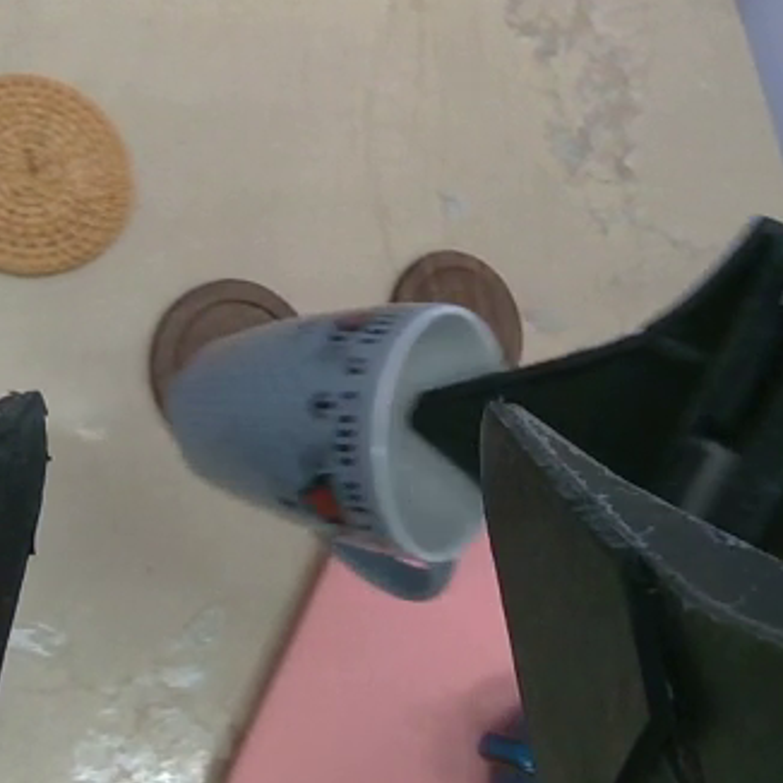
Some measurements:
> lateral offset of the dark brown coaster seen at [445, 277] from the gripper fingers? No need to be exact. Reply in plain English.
It's 3 inches right.
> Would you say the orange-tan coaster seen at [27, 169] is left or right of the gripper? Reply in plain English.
Left, I think.
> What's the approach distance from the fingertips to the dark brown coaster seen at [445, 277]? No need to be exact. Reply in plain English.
Around 11 inches to go.
